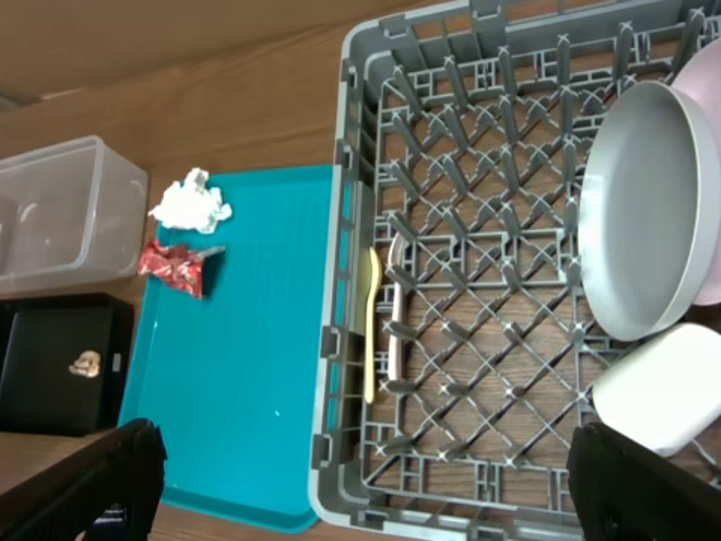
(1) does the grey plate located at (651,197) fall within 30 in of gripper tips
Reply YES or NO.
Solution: YES
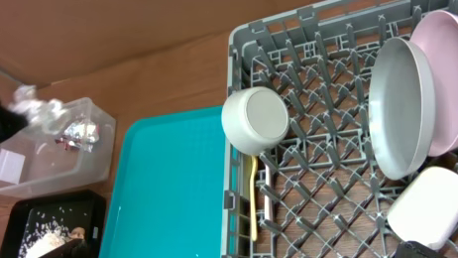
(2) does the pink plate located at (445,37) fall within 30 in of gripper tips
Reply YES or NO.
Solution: YES
